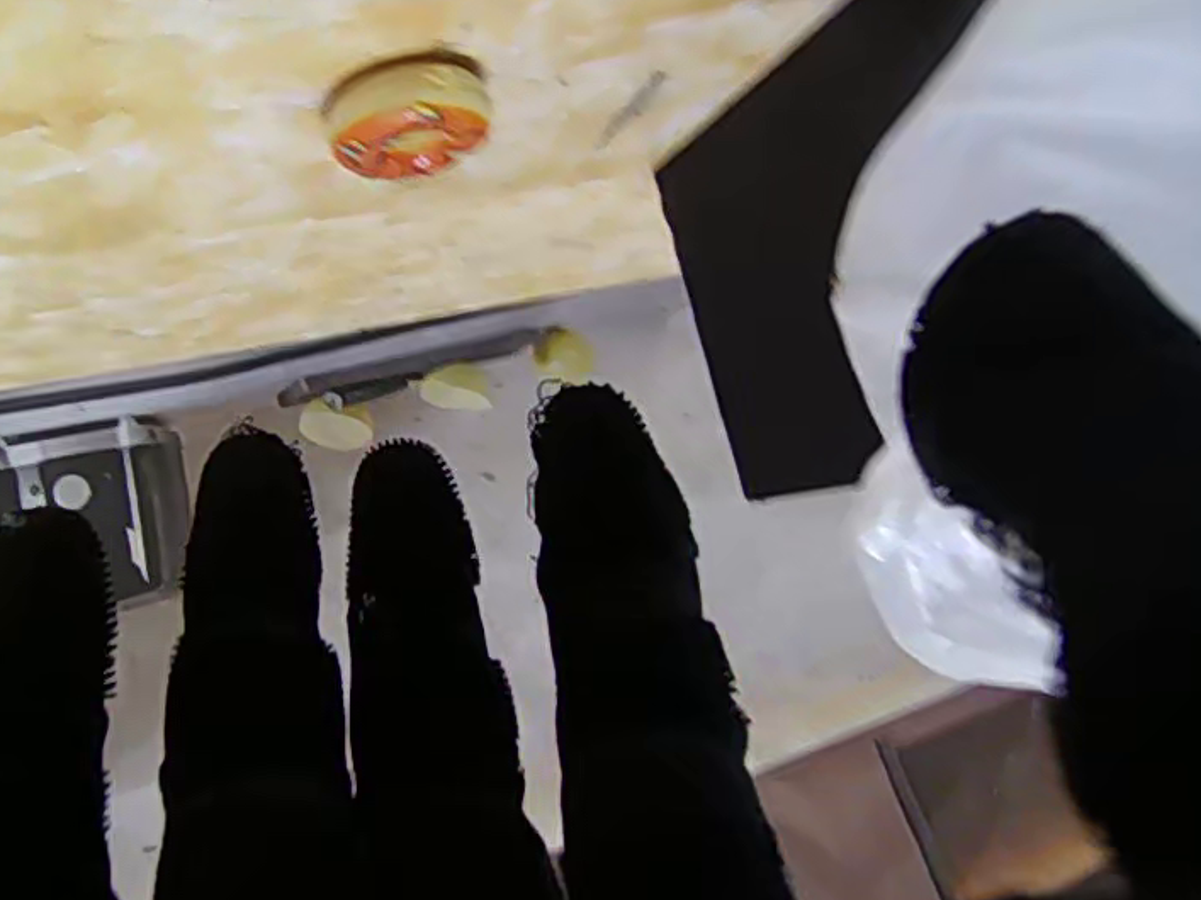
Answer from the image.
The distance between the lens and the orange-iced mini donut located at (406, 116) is 25.7 centimetres.
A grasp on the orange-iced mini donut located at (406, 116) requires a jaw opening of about 4.8 centimetres.
